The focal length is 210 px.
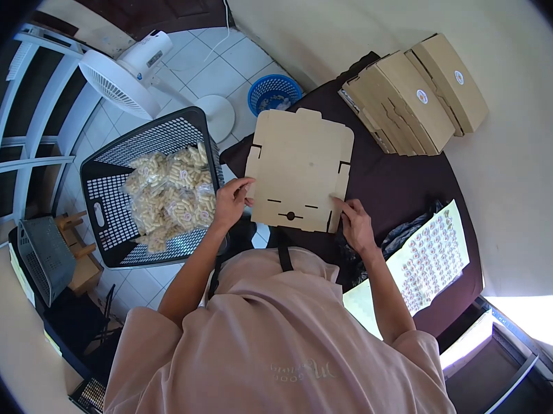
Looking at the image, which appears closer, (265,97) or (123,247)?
(123,247)

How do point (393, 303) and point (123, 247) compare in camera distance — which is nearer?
point (393, 303)

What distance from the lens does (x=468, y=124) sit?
0.866ft

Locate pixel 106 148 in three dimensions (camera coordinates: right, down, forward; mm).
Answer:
(-592, -210, 543)

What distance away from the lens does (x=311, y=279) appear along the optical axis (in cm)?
39.1

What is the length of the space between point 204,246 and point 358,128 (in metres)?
0.47

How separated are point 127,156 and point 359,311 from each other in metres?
1.01

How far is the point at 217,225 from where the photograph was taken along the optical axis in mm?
447

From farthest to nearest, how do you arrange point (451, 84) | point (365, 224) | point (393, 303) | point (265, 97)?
point (265, 97)
point (365, 224)
point (393, 303)
point (451, 84)

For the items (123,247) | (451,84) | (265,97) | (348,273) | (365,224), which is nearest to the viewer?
(451,84)

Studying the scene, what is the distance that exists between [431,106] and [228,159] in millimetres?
486

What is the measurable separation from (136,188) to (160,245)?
26.7 centimetres

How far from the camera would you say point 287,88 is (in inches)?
41.05

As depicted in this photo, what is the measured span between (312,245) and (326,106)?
0.36 metres

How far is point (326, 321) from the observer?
24.4 centimetres

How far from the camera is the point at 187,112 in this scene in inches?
20.35

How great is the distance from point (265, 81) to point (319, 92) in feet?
2.06

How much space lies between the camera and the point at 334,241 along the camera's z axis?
0.54m

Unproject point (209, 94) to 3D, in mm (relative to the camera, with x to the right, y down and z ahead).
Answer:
(-442, -737, 1206)

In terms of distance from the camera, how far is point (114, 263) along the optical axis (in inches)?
24.57

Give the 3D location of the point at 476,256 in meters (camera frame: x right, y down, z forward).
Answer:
(0.833, 0.194, 0.575)

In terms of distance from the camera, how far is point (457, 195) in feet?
1.78

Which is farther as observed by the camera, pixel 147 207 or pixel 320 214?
pixel 147 207
